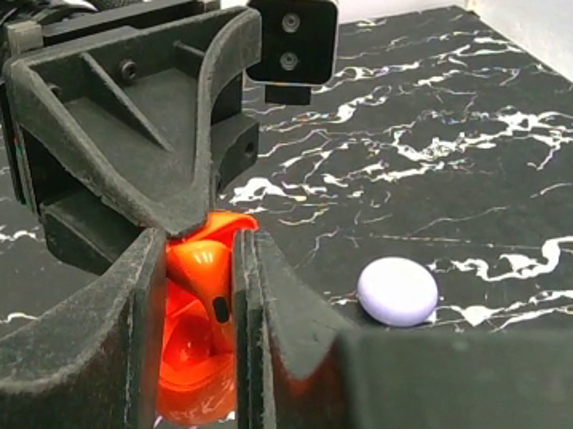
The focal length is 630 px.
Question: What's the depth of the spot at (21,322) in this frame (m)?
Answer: 0.397 m.

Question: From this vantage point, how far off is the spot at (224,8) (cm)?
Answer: 23.5 cm.

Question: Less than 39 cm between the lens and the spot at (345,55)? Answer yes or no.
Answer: No.

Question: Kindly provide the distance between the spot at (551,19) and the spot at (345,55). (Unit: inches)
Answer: 8.8 in.

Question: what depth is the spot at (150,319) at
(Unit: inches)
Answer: 4.7 in.

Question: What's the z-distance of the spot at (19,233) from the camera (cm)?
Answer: 45.8 cm.

